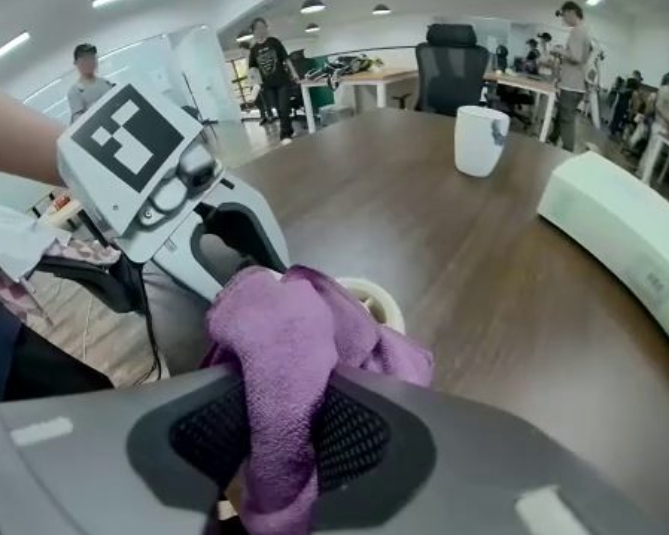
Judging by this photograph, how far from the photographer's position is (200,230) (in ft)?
0.497

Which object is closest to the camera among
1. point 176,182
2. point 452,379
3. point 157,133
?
point 157,133

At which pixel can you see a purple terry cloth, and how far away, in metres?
(285, 358), 0.081 metres

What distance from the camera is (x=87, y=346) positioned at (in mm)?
888

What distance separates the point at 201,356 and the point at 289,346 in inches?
5.41

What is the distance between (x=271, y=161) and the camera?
43.9 centimetres

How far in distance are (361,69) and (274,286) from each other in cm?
262.0

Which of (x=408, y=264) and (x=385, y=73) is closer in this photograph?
(x=408, y=264)

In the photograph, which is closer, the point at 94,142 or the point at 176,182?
the point at 94,142

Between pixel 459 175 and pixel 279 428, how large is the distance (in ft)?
1.291

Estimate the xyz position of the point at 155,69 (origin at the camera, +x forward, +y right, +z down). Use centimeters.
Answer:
(243.5, -317.9, -376.0)

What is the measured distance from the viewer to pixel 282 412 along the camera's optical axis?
76mm

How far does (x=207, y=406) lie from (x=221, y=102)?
5975 mm

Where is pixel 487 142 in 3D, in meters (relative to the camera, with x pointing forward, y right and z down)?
(0.272, 0.225, -0.170)

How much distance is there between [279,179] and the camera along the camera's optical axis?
37.4cm

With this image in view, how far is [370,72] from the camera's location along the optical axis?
5.664ft

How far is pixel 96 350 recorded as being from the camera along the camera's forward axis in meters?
0.877

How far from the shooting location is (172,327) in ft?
0.618
